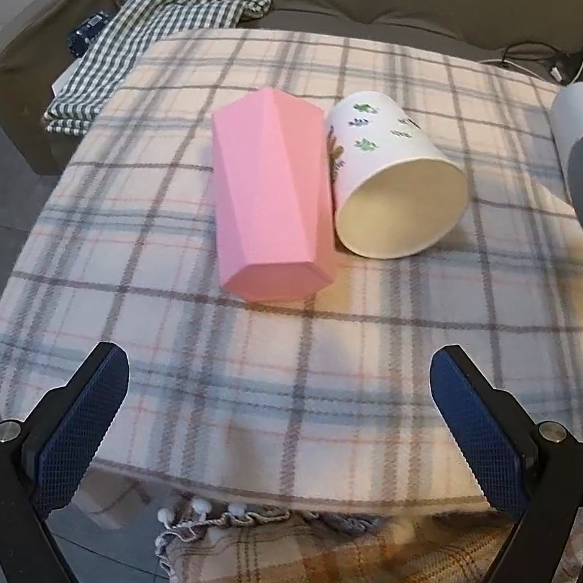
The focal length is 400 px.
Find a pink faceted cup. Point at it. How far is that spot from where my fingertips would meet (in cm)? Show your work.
Where the fingertips would meet: pixel (277, 342), depth ≈ 13.1 cm
Pink faceted cup: pixel (271, 196), depth ≈ 17.4 cm
Ahead = object depth - fingertip depth = 17.4 - 13.1 = 4.3 cm
Right of the fingertips ≈ -0.3 cm
Down from the fingertips ≈ -5.3 cm
Total distance = sqrt(ahead^2 + right^2 + down^2) = sqrt(4.3^2 + (-0.3)^2 + (-5.3)^2) = 6.8 cm
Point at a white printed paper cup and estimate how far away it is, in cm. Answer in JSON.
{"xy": [394, 177], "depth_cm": 18.1}
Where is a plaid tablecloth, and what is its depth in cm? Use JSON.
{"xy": [358, 366], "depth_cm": 18.4}
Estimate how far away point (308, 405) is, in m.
0.172
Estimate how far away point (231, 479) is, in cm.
15.1
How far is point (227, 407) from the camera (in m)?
0.171
